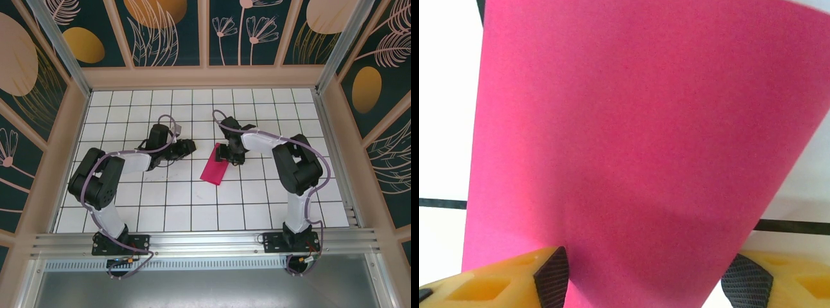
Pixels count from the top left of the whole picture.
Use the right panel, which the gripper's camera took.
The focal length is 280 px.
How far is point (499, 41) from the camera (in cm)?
7.0
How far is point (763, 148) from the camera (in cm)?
6.2
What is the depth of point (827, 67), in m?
0.055
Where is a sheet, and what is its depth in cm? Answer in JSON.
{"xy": [652, 125], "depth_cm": 6.6}
